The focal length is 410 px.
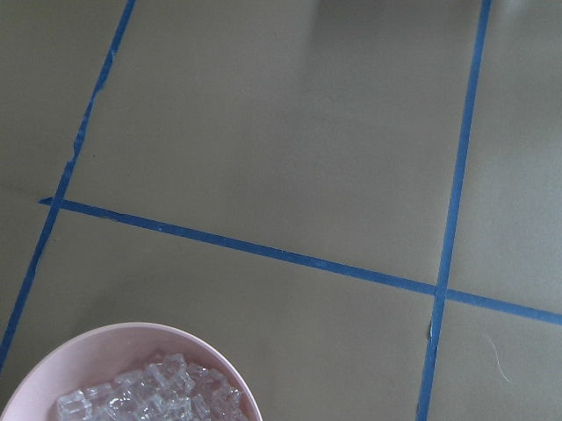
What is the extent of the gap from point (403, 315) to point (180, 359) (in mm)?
214

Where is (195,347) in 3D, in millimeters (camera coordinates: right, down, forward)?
(-68, 109, 319)

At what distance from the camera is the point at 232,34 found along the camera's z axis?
461 millimetres

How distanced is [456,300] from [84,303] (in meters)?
0.366

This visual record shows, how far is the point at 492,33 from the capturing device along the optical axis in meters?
0.458

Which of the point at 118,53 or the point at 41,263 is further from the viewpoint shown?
the point at 118,53

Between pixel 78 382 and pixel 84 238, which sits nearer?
pixel 78 382

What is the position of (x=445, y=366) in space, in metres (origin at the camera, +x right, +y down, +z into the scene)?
(0.156, 0.150, 0.387)

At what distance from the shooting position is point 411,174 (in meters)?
0.426

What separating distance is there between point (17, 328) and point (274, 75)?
0.370 metres

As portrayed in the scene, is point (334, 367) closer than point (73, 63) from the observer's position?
Yes

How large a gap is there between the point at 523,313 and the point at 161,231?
1.212ft

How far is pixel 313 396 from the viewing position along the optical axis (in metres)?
0.382

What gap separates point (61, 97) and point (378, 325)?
0.414m

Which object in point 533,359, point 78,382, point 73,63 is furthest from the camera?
point 73,63

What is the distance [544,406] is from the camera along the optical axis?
0.379 m

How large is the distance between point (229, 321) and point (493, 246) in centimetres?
27.5

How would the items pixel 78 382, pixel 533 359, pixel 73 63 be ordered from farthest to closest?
pixel 73 63 → pixel 533 359 → pixel 78 382

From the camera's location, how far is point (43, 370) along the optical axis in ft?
0.986

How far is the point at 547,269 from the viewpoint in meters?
0.404

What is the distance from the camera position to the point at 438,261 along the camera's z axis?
0.407m

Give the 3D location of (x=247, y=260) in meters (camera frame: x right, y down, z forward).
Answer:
(-0.035, 0.051, 0.409)

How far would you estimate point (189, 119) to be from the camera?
17.33 inches
